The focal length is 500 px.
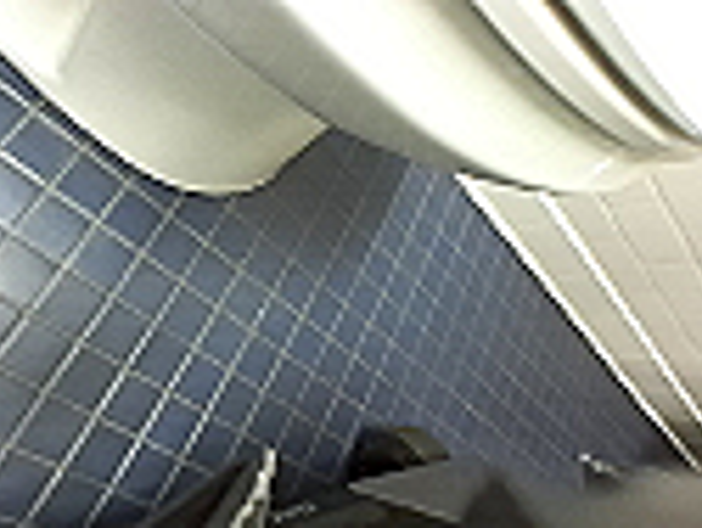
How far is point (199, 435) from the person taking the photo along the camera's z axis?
0.533 metres

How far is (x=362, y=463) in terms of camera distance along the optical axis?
64.6cm

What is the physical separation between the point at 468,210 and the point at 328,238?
12.79 inches

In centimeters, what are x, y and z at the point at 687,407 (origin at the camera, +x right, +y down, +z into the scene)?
(79.4, 33.9, 120.5)

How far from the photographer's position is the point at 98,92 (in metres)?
0.439

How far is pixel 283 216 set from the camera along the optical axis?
636 millimetres

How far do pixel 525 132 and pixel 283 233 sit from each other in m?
0.435

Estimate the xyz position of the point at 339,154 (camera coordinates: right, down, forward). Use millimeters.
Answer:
(-16, -153, 707)

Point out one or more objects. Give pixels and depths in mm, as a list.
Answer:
- toilet (429, 81): 206 mm

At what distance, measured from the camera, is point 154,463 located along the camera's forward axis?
1.642 ft

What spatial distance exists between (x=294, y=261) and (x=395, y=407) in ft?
0.869

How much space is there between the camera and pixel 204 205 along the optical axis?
1.865 ft

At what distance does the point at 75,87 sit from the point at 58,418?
0.305 m

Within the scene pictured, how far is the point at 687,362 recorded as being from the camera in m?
1.058

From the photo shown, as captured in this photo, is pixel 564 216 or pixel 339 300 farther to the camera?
pixel 564 216

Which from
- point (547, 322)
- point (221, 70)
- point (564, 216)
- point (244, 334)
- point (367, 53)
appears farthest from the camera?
point (547, 322)

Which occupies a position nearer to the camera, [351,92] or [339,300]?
[351,92]

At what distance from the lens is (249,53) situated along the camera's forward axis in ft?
0.766
